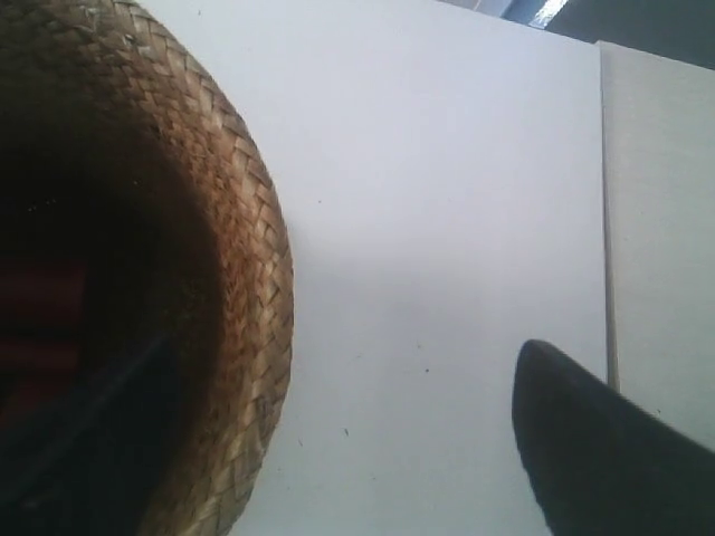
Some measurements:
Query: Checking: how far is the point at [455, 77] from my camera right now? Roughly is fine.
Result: 0.54 m
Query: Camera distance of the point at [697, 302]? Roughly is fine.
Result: 0.51 m
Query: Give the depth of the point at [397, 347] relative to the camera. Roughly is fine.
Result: 0.44 m
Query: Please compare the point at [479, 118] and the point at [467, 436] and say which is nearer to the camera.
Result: The point at [467, 436]
